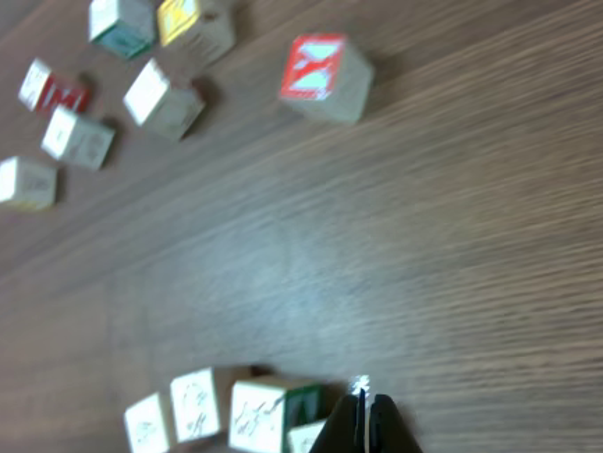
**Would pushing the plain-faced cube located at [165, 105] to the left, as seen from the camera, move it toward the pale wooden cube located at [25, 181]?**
yes

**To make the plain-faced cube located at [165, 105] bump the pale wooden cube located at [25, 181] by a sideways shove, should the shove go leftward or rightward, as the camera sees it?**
leftward

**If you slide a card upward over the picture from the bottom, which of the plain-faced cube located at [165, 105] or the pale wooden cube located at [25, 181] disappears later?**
the plain-faced cube

